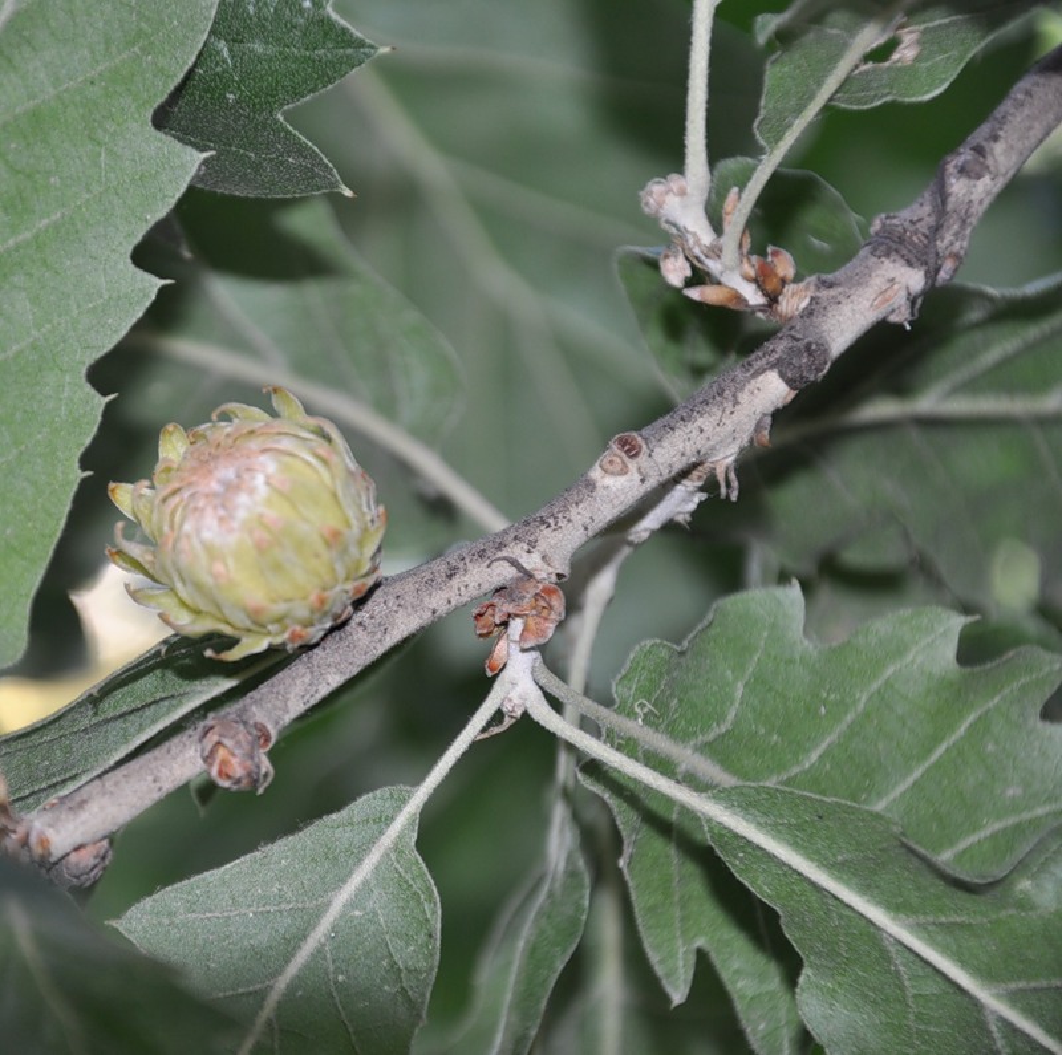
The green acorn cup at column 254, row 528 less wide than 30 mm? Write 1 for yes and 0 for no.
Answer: 1
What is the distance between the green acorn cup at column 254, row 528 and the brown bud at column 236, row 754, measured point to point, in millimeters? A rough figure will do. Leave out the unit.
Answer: 15
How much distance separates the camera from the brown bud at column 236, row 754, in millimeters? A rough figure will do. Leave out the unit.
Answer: 128
